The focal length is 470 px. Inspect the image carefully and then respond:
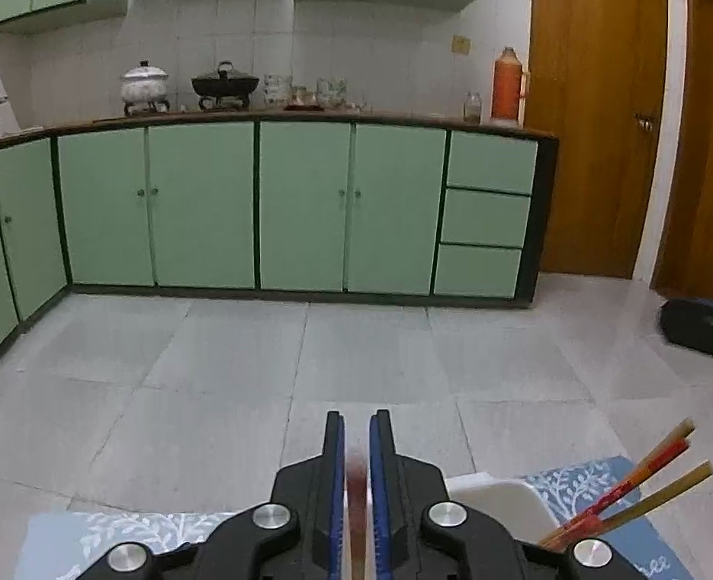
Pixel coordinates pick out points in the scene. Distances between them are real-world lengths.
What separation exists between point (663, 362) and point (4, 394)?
8.189 ft

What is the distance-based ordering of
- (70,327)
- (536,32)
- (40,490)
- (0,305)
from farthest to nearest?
(536,32)
(70,327)
(0,305)
(40,490)

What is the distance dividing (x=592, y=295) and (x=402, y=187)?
1.25 m

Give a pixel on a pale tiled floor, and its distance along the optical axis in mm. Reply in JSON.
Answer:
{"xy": [242, 365], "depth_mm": 1516}

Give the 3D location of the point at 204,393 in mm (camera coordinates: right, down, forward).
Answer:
(-464, 314, 1353)

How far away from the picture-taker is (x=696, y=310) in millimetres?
146

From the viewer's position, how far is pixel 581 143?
225.1 centimetres

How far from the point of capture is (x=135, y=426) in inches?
46.13

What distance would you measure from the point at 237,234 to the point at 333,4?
1221mm

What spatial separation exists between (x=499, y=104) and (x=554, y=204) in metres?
0.81

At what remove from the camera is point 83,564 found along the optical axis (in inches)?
11.15

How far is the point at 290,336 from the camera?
5.622ft

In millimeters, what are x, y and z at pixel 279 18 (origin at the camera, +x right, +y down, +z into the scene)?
(-372, -1321, 1981)

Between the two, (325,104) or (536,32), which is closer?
(325,104)

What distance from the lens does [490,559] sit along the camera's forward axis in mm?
65

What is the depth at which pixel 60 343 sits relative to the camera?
5.014 feet

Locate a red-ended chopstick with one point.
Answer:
[358, 483]

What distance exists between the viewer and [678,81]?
1999mm

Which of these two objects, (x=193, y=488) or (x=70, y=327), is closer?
(x=193, y=488)
